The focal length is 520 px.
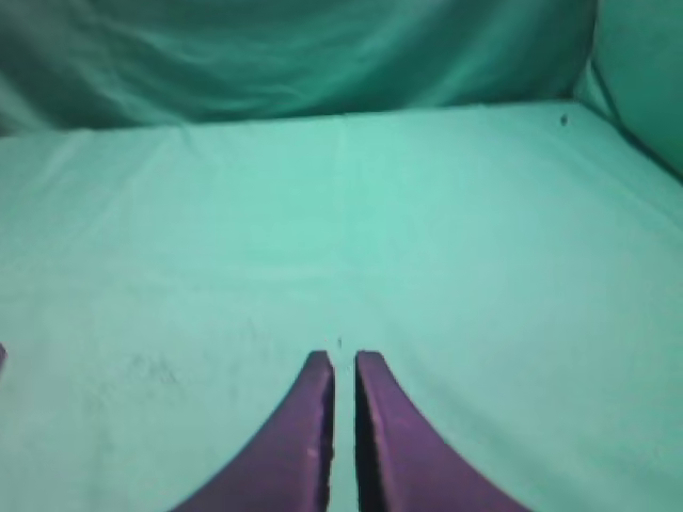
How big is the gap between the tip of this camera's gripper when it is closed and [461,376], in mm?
201

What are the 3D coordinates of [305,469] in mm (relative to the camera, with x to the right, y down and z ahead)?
(-5, 32, 71)

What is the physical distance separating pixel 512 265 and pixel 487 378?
115 millimetres

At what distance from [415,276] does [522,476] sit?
16.3 centimetres

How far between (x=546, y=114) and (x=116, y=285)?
517 mm

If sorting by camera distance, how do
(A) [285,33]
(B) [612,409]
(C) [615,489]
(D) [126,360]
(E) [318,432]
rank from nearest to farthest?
1. (E) [318,432]
2. (C) [615,489]
3. (B) [612,409]
4. (D) [126,360]
5. (A) [285,33]

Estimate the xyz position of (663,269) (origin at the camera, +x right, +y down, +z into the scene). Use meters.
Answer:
(0.223, 0.023, 0.370)

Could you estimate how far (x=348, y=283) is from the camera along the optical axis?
15.17 inches

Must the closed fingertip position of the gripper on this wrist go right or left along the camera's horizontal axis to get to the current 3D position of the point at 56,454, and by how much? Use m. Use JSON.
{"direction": "left", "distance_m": 0.152}

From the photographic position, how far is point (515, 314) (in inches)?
13.49

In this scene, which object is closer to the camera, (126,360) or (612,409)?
(612,409)

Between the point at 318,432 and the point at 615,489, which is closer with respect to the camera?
the point at 318,432

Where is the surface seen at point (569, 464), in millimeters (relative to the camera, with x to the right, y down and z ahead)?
(107, 108, 251)

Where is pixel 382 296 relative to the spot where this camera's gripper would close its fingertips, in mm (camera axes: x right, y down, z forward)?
(28, 17, 249)

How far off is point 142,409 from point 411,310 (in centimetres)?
17.5

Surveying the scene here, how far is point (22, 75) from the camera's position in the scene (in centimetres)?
72.7

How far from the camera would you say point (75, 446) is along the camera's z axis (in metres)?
0.283

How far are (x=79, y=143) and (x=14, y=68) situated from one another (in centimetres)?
14.6

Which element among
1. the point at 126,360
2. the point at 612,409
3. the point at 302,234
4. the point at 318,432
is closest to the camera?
the point at 318,432

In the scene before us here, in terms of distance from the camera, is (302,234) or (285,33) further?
(285,33)

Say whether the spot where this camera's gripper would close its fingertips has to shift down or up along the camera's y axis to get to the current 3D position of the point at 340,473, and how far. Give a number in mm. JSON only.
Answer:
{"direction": "down", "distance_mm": 90}

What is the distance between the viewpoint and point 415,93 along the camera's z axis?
2.353 ft

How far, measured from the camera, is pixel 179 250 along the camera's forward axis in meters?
0.445

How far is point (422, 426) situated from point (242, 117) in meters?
0.713

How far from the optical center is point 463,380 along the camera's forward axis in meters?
0.299

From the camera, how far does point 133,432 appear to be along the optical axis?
0.288 m

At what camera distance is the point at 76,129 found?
75.7cm
